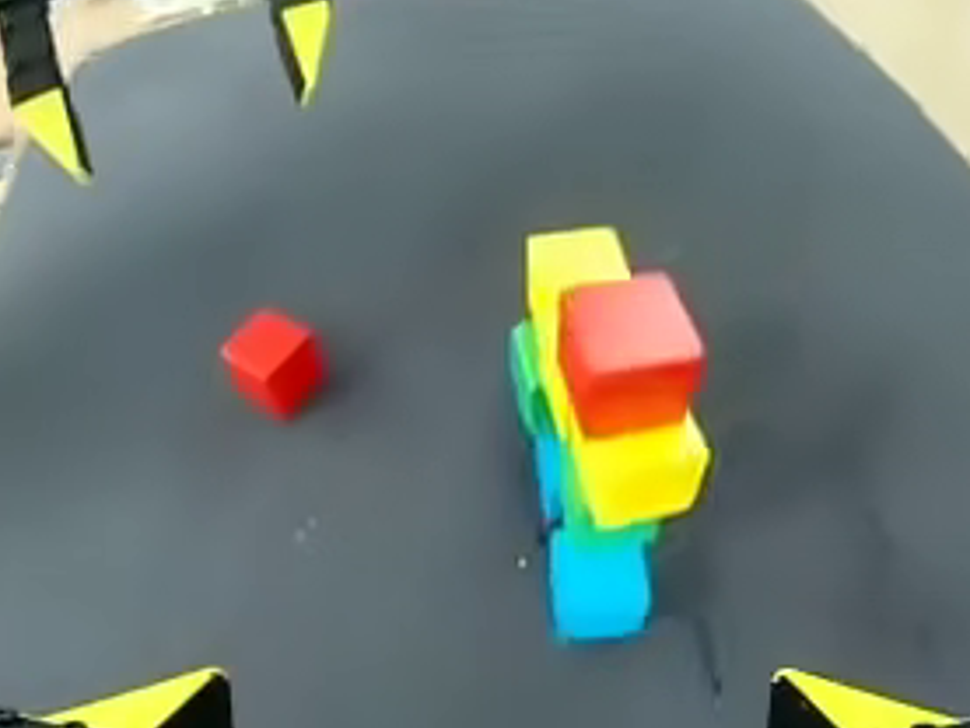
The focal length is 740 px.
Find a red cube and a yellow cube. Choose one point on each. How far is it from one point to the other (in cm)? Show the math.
Red cube: at (632, 358), depth ≈ 17.5 cm
Yellow cube: at (639, 481), depth ≈ 19.8 cm
Gap in the image plane ≈ 3.1 cm
Depth gap = 19.8 - 17.5 = 2.3 cm
Distance = √(gap in the image plane² + depth gap²) = √(3.1² + 2.3²) = 3.9 cm
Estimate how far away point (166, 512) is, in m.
0.286
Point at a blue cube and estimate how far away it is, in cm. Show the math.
Location: (600, 572)
Edges: (551, 584), (649, 584)
Size in pixels = 649 - 551 = 98 px
True size ≈ 3.2 cm
Distance from the camera = focal length × true size / size in pixels = 740 × 3.2 / 98 = 24.2 cm
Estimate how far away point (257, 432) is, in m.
0.308
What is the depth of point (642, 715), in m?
0.239
